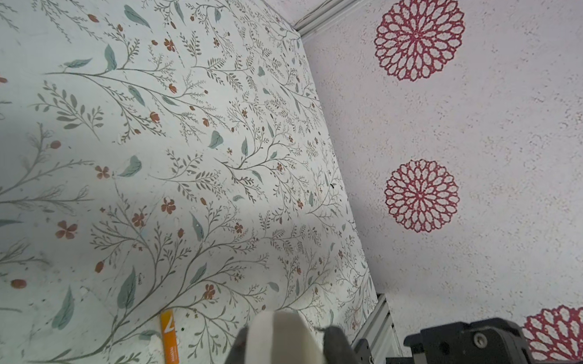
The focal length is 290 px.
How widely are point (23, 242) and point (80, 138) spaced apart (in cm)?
8.9

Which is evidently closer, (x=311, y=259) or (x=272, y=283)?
(x=272, y=283)

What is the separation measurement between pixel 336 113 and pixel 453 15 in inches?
13.87

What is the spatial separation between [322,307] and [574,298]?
0.530 metres

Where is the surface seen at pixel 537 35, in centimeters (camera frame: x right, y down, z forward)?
(51.7, -28.9, 61.4)

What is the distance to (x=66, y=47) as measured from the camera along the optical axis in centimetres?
26.2

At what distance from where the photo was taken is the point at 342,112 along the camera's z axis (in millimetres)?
834

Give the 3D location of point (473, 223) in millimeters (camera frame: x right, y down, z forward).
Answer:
(419, 90, 685)

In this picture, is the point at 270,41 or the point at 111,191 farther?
the point at 270,41

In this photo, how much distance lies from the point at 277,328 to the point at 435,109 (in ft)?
2.494

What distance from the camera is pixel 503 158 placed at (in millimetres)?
652

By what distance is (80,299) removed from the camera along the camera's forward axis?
0.722 feet

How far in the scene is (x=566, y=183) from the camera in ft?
1.973

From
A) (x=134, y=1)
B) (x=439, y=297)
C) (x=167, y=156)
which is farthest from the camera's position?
(x=439, y=297)

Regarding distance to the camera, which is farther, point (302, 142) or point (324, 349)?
point (302, 142)

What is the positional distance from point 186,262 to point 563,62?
78.4 cm

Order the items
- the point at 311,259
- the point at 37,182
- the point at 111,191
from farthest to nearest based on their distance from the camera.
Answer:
the point at 311,259
the point at 111,191
the point at 37,182

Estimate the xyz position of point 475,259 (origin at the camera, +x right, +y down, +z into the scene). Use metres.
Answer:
(0.423, 0.168, 0.686)

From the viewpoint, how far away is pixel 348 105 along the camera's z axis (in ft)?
2.705

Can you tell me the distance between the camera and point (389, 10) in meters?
0.760

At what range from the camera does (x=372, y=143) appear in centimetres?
79.5

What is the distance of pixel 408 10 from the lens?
2.416 feet

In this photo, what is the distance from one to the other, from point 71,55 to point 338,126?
66.6cm
